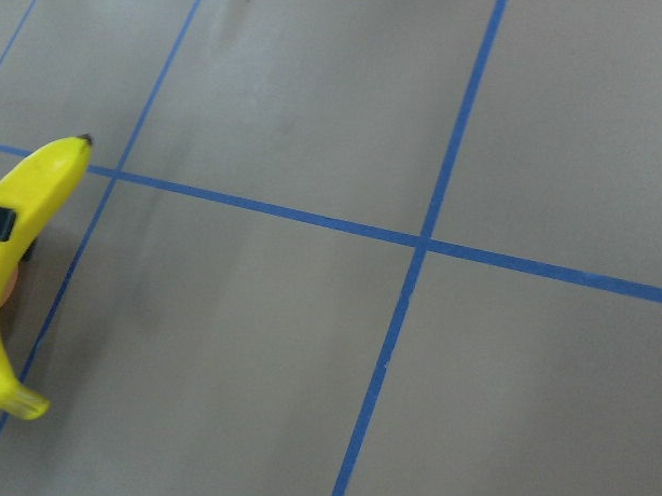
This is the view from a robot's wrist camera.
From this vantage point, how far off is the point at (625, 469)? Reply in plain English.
The distance between the lens and the point at (625, 469) is 30.5 centimetres.

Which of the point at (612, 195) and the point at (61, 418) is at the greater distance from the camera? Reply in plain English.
Given the point at (612, 195) and the point at (61, 418), the farther one from the lens is the point at (61, 418).

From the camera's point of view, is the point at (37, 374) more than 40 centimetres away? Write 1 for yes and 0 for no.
1

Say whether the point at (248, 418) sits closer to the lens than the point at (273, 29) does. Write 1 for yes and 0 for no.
1

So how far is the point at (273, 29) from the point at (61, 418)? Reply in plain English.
The estimated distance from the point at (61, 418) to the point at (273, 29) is 46.8 centimetres.

